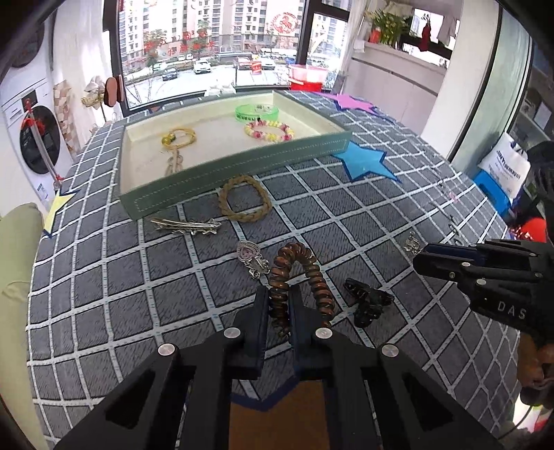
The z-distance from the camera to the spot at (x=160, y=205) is 18 cm.
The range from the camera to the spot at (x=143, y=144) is 26 cm.
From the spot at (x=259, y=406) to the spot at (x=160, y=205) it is 19 cm.
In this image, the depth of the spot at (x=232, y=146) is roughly 25 cm.
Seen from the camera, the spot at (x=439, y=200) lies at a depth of 24 cm.
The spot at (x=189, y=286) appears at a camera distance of 14 cm.
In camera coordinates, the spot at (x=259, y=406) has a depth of 10 cm.
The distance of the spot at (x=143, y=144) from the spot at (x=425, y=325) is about 41 cm.
